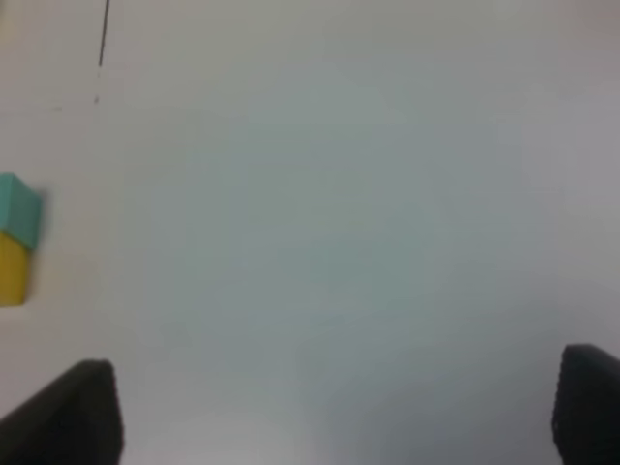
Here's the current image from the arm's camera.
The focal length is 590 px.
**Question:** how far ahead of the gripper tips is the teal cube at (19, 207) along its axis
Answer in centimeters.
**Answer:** In the pointing direction, the distance still to close between the jaws and the teal cube at (19, 207) is 27.0cm.

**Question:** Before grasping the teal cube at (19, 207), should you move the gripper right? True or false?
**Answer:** False.

